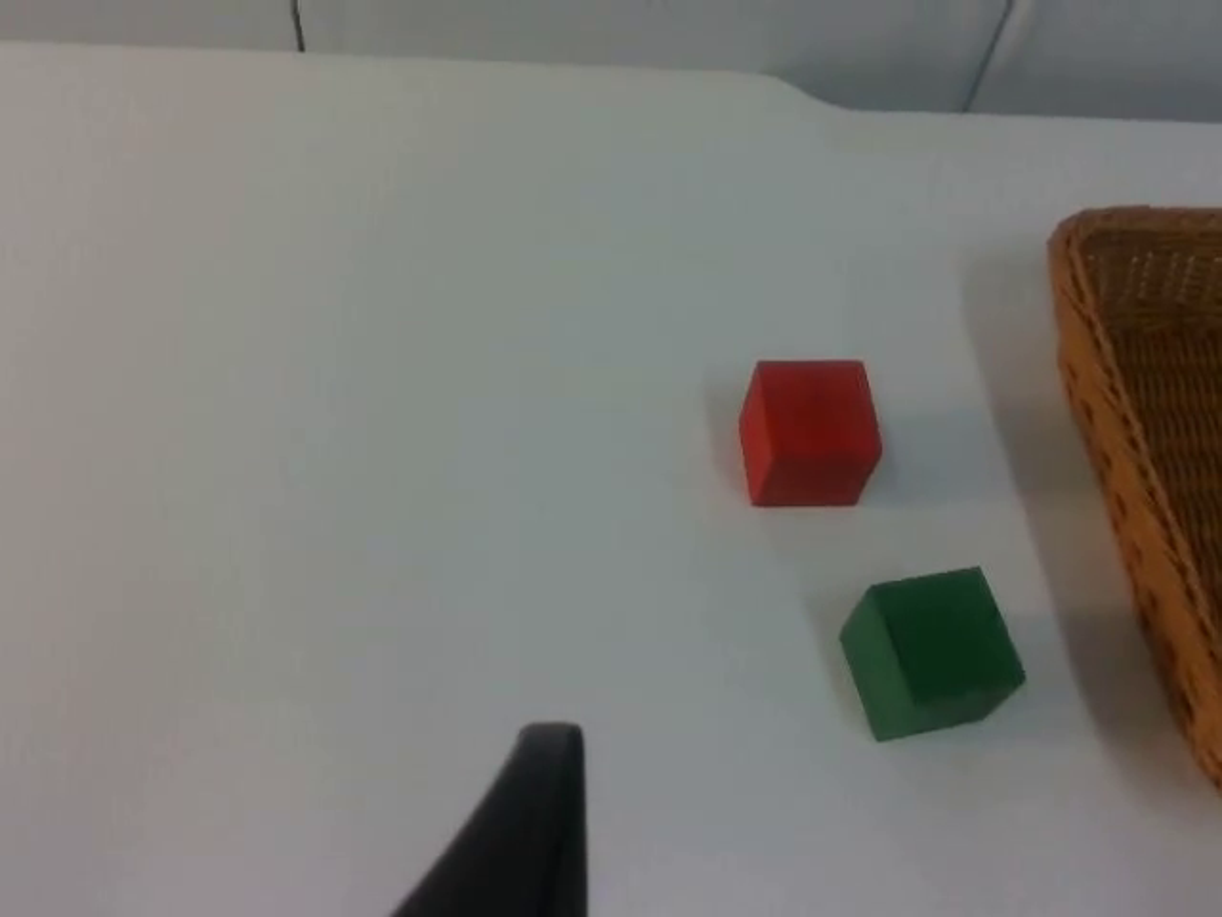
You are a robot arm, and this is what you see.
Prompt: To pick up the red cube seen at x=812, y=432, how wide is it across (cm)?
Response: 6.4 centimetres

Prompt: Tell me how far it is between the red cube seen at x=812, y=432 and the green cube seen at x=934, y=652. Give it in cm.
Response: 10.6 centimetres

